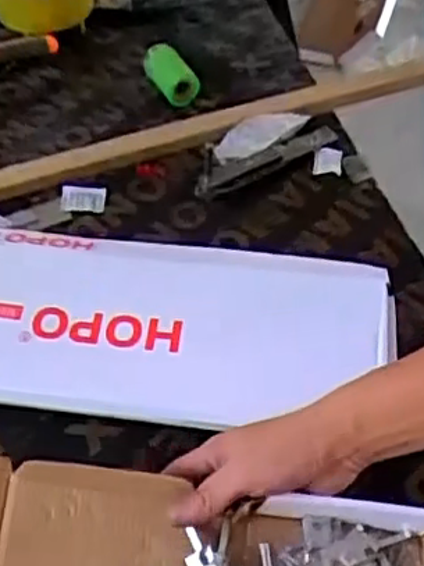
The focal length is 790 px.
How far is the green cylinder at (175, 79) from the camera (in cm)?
80.2
